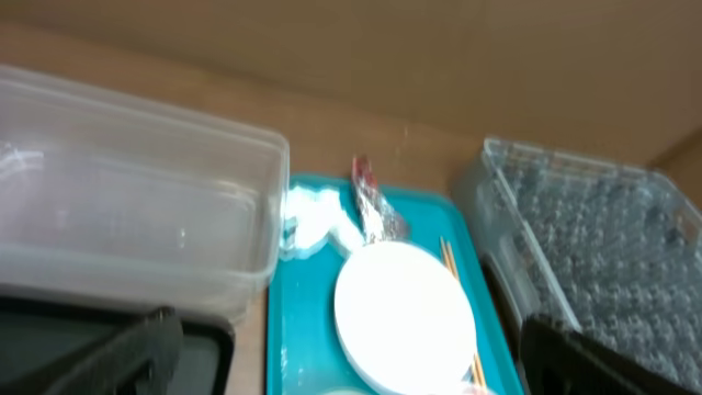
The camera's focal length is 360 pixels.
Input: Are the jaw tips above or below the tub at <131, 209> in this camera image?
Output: below
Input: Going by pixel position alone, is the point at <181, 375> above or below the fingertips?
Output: below
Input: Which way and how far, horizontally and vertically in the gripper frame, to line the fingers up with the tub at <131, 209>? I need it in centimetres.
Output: 25 to the left, 11 down
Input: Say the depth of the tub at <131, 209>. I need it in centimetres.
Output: 40
